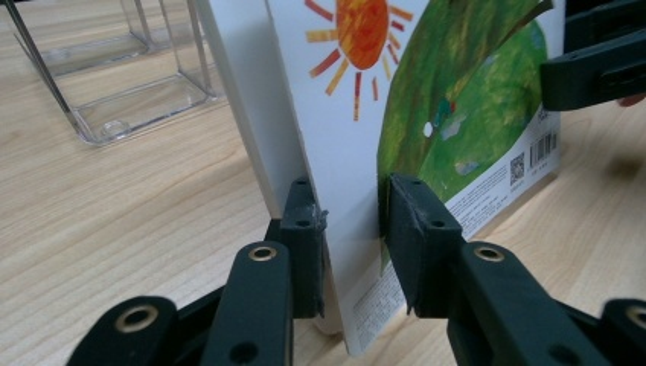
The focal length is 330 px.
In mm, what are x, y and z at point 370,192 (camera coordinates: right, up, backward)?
(13, -3, -92)

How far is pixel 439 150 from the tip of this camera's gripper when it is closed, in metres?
0.036

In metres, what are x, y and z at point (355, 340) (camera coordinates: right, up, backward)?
(0.010, -0.051, -0.106)

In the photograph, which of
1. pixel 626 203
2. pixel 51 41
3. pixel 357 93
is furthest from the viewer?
pixel 51 41

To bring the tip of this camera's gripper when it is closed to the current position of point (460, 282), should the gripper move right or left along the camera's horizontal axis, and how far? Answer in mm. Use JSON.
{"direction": "right", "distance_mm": 18}

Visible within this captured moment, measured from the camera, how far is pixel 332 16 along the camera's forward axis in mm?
74

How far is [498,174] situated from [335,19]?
12.9cm

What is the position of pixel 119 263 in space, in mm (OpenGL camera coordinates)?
(-90, -35, -146)

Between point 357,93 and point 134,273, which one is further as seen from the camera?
point 134,273

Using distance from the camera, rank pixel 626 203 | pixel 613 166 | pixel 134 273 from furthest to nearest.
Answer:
pixel 613 166
pixel 626 203
pixel 134 273

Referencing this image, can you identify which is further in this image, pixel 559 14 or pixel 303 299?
pixel 559 14

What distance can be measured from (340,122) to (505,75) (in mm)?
107

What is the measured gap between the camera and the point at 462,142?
127 millimetres

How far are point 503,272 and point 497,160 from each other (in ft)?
0.375

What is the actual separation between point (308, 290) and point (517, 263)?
0.145 feet

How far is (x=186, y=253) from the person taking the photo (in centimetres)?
15.1

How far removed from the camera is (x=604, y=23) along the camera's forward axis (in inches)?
7.01

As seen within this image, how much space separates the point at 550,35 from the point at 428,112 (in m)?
0.114

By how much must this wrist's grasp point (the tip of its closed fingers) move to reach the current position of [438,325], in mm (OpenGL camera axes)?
(37, -50, -20)

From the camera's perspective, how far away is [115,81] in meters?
0.247

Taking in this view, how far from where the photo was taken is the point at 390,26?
8.5 cm

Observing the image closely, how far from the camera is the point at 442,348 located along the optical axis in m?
0.130

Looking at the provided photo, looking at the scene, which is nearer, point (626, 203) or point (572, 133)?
point (626, 203)

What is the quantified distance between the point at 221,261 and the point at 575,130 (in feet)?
0.860

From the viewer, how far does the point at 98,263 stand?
0.145 meters

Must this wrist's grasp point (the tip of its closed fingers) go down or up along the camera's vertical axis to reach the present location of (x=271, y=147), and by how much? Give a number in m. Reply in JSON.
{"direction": "up", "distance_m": 0.017}

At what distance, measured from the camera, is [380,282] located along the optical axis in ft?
0.346
